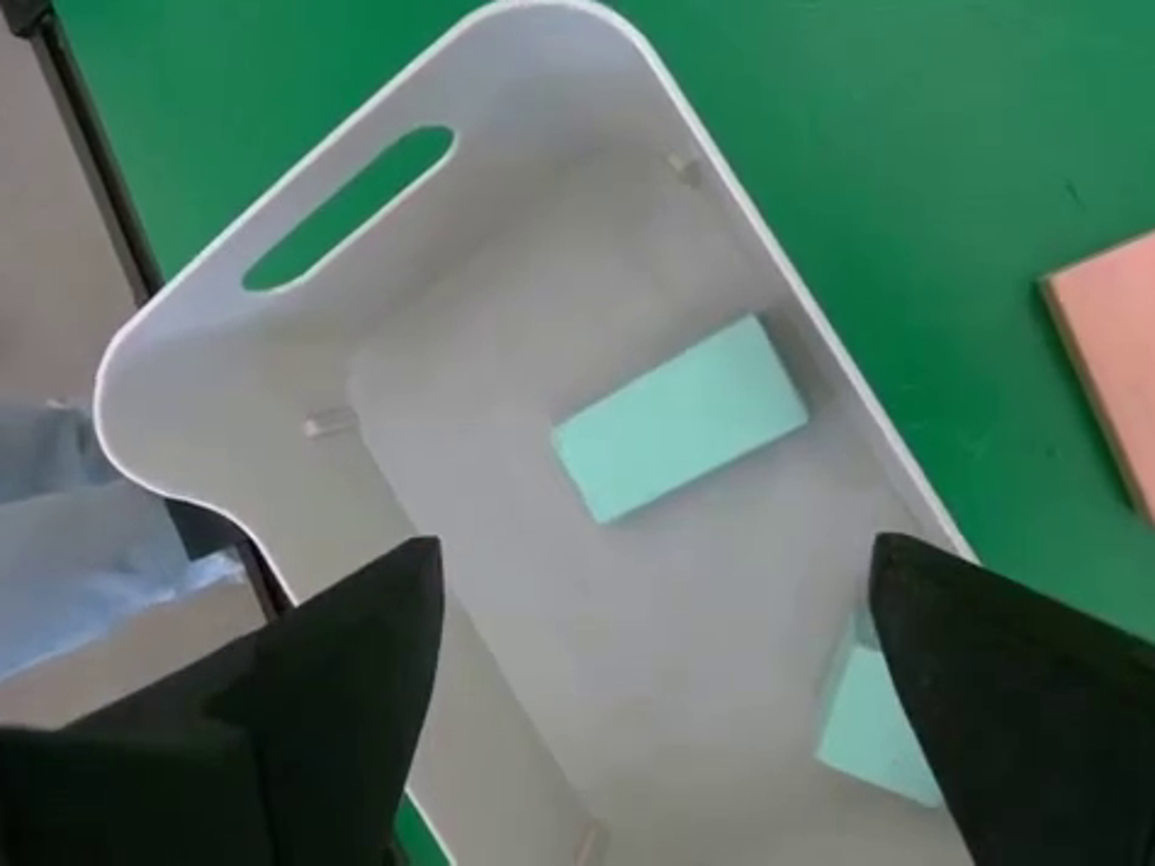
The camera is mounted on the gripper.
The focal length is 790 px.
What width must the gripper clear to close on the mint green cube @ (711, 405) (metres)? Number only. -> 0.028
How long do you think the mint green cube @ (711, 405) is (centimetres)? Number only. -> 5.9
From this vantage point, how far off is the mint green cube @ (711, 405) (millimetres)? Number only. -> 181
